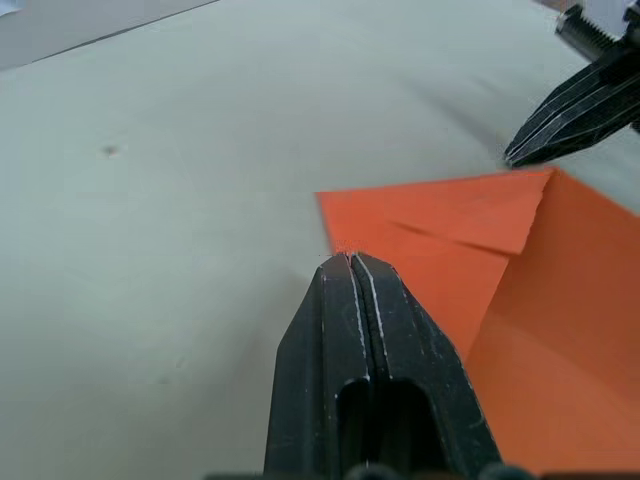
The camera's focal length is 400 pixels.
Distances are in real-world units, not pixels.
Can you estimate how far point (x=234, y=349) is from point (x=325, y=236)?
47 mm.
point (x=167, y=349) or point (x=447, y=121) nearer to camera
Point (x=167, y=349).
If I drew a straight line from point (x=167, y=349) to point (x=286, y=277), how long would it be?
37 mm.
